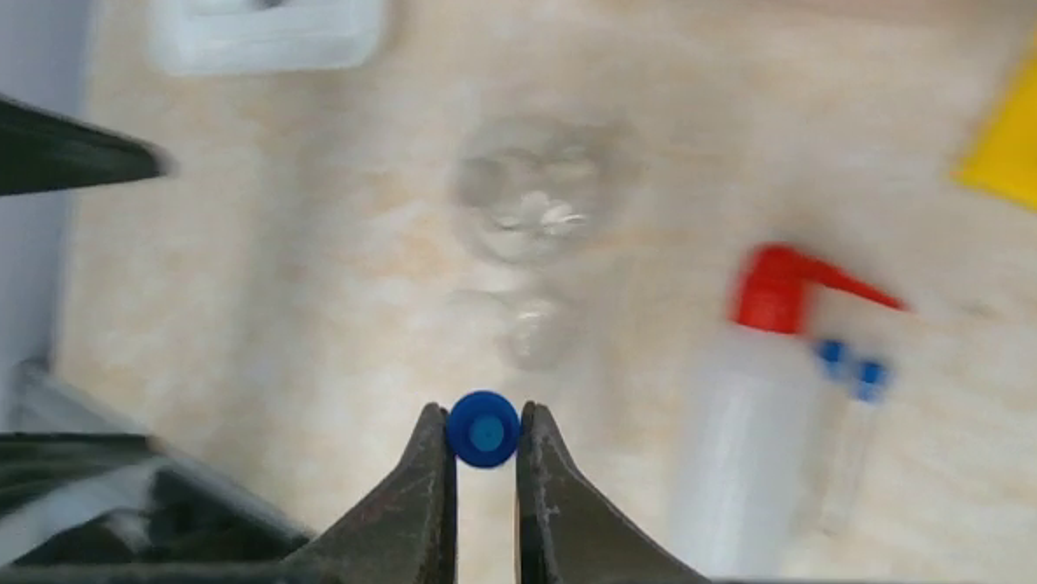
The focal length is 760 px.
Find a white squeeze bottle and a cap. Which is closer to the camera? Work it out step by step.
White squeeze bottle: at (759, 385), depth ≈ 32.2 cm
Cap: at (481, 429), depth ≈ 12.9 cm
Depths: 12.9 < 32.2
Closer: cap
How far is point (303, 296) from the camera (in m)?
0.512
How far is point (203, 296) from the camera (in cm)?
56.1
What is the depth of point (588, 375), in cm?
41.3
